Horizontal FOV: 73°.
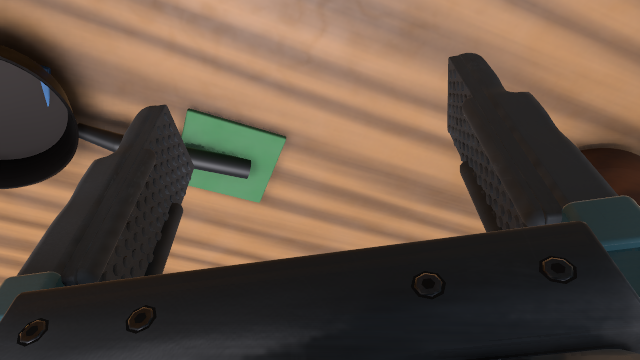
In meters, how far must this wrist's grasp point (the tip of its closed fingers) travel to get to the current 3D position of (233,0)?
0.24

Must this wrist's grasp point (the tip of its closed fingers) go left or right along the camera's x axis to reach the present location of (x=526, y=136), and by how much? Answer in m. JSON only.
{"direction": "right", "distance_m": 0.051}

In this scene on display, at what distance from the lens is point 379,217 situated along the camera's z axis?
53.0 cm

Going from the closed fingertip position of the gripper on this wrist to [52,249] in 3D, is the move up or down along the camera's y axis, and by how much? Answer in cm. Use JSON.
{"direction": "down", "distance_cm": 3.8}

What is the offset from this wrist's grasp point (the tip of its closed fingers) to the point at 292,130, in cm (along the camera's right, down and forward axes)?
(-2.5, -2.8, 28.5)

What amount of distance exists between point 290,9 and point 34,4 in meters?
0.21

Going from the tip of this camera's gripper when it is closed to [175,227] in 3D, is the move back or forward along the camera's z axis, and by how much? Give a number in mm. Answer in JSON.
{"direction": "back", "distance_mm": 18}

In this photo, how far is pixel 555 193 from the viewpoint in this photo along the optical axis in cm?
8.3

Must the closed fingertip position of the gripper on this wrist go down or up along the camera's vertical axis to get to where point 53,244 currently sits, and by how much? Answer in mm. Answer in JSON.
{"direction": "down", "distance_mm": 37}

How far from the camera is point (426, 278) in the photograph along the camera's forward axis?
0.06 meters

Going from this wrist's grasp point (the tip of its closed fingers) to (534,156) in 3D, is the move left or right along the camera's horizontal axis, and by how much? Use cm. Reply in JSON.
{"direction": "right", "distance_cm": 5.0}

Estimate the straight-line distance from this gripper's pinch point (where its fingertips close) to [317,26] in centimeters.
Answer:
23.7

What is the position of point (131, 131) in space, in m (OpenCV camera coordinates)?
(-0.059, -0.015, 0.134)

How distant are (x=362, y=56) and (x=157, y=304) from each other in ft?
1.14

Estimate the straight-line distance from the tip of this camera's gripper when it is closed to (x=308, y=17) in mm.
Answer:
235

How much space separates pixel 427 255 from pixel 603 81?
43.6 cm

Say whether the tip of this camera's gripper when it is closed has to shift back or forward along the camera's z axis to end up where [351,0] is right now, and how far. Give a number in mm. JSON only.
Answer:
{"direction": "forward", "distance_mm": 197}

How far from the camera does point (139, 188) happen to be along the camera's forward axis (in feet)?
0.38

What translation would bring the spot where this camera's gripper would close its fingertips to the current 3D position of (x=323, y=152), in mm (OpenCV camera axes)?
(7, -7, 305)

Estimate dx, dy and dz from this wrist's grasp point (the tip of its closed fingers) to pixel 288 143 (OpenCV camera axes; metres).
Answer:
(-0.029, -0.015, 0.296)
